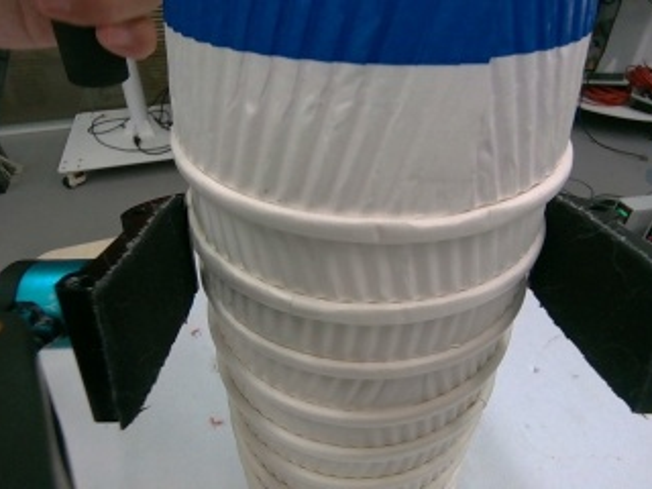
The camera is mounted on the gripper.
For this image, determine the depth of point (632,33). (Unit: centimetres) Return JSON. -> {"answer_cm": 256.2}
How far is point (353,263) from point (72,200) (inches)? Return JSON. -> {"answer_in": 77.5}
